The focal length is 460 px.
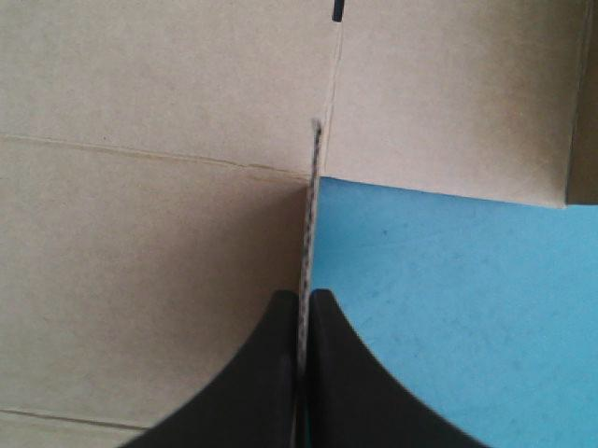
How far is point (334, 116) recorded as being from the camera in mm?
198

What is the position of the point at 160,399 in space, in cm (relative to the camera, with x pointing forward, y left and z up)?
(20.2, 6.0, -8.6)

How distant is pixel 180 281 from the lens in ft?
0.65

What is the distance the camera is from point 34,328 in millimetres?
196

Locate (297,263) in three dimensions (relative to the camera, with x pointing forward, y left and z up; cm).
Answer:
(20.2, 0.0, -2.7)

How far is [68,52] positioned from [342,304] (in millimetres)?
156

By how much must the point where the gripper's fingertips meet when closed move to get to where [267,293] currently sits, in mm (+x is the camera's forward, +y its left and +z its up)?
(79, 15, -8)

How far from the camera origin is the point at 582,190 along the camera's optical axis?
20.1 centimetres

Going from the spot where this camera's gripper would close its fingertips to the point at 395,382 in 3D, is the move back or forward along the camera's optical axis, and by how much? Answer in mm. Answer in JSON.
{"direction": "back", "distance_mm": 43}

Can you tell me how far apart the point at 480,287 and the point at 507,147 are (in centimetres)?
6.3

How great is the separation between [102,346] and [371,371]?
0.15m

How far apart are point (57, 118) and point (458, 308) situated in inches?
7.49

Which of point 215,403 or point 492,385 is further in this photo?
point 492,385

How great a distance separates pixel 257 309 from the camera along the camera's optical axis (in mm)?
202

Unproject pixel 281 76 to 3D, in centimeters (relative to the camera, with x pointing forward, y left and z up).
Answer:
(19.5, 0.7, 5.3)

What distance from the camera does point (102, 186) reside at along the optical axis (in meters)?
0.19

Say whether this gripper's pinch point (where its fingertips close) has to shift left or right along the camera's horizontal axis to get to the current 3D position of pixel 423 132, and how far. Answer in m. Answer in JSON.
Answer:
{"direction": "right", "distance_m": 0.053}

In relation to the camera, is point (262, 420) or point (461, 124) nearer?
point (262, 420)

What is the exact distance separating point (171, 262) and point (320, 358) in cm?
12.5

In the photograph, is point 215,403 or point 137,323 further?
point 137,323

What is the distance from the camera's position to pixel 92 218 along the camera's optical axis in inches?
7.64

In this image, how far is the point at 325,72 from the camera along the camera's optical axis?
0.20 m

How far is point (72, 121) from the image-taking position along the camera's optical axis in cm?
19.1

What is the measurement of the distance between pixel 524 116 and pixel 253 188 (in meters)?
0.12

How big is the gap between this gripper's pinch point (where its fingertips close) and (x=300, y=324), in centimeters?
2.1
